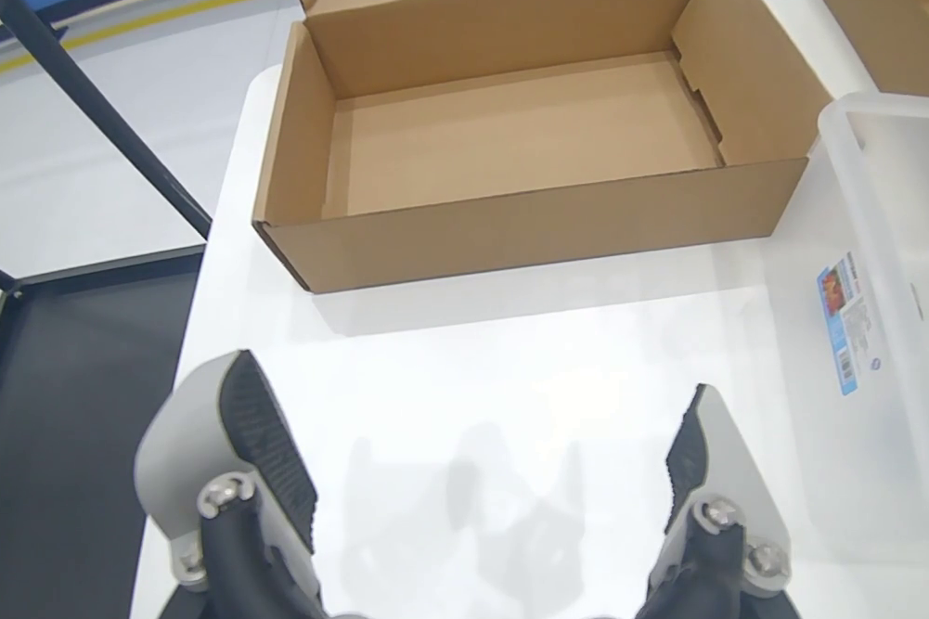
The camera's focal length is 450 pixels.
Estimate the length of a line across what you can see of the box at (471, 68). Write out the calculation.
True size ≈ 31.1 cm
Edge pixels: (278, 93), (782, 28)
Size in pixels = √((782 - 278)² + (93 - 28)²) = 508 px
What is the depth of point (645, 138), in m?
0.314
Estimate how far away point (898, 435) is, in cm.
14.8
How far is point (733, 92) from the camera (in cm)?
28.5
